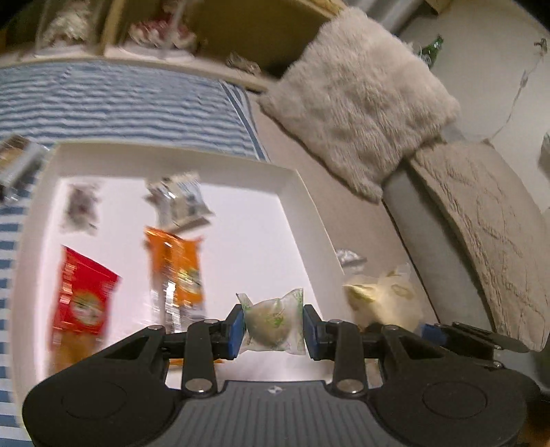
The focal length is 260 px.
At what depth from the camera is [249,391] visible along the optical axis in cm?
6.0

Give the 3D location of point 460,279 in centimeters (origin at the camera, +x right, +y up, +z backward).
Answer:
(38.9, -6.1, -43.3)

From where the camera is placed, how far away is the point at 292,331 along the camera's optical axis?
0.418 feet

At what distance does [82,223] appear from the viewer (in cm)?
20.3

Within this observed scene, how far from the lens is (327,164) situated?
515 millimetres

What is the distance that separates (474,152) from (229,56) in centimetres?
66.5

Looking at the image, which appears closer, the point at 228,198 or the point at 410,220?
the point at 228,198

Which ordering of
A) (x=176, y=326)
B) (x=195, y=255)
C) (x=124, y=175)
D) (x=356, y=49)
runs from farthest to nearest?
(x=356, y=49), (x=124, y=175), (x=195, y=255), (x=176, y=326)

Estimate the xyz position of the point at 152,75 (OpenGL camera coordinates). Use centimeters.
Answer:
(-24.1, 34.6, -37.5)

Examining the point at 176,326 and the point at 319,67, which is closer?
the point at 176,326

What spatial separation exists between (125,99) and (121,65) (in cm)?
15.2

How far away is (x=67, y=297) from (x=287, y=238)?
26.4 centimetres

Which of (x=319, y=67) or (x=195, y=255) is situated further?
(x=319, y=67)

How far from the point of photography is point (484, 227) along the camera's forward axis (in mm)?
396

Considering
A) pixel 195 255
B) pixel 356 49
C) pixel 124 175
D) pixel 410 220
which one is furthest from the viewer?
pixel 410 220

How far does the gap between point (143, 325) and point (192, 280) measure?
5.9cm

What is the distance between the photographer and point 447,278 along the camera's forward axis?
456mm

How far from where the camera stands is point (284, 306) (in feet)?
0.431

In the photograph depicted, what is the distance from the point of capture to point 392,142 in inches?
18.24

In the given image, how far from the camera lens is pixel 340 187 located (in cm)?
52.0

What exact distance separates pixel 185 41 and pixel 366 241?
59.5 centimetres

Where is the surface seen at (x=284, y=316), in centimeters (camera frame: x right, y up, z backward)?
(0.5, -3.4, -12.9)

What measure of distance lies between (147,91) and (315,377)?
1.625ft
